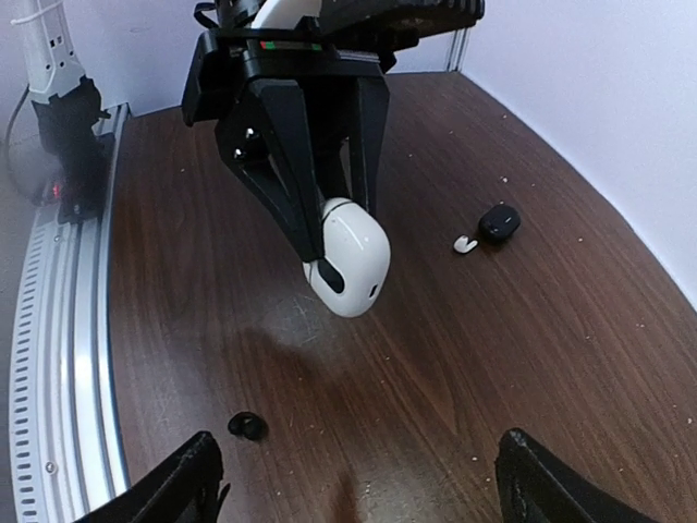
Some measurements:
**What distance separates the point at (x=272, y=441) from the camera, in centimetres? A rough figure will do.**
26 centimetres

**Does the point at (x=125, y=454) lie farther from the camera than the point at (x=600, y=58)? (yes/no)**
No

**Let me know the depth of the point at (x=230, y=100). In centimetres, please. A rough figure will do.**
16 centimetres

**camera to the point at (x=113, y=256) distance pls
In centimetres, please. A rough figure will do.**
35 centimetres

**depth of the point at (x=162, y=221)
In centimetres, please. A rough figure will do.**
39 centimetres

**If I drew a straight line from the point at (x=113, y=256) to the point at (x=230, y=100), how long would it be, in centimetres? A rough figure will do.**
30 centimetres

